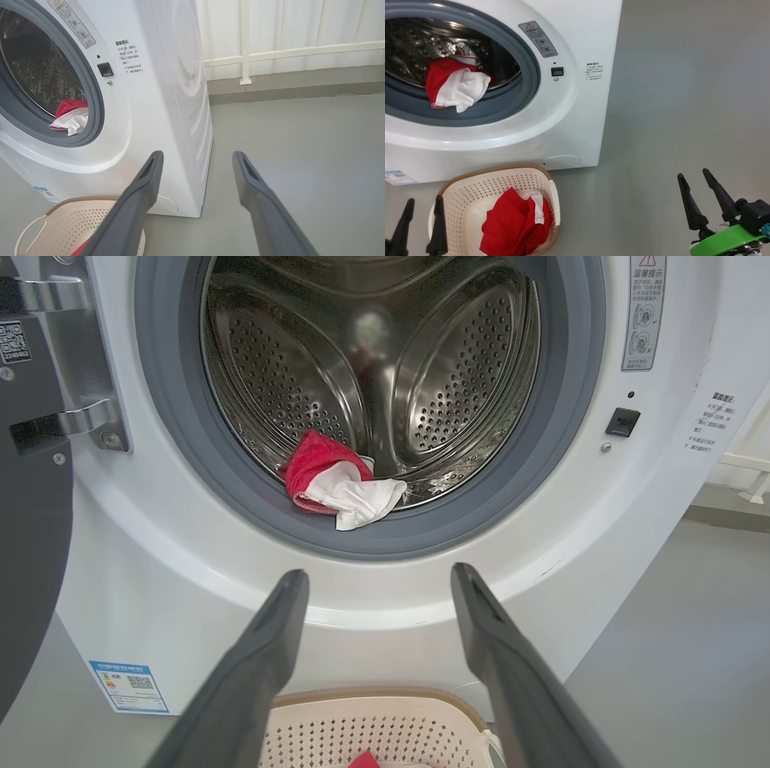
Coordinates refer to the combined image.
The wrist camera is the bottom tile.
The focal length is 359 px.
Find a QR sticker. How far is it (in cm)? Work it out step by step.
Pixel: (11, 340)
Edges: (4, 321), (17, 361)
Apparent size = √((17 - 4)² + (361 - 321)²) = 42 px
Real size ≈ 2.0 cm
Depth = focal length × real size / apparent size = 359 × 2.0 / 42 = 17.1 cm
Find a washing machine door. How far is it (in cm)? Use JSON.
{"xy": [7, 565], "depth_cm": 19.2}
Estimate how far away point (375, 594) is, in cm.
36.4
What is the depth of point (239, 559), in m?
0.33
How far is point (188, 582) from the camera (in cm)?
31.7
